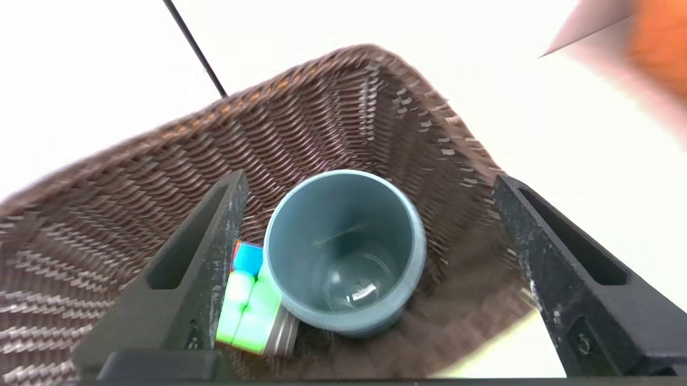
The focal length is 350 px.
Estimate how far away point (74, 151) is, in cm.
28.4
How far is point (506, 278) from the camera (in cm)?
16.6
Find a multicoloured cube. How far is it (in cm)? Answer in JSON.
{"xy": [245, 316], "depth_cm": 19.1}
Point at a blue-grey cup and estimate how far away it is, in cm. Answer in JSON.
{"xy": [343, 251], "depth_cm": 25.2}
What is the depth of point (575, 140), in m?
0.301
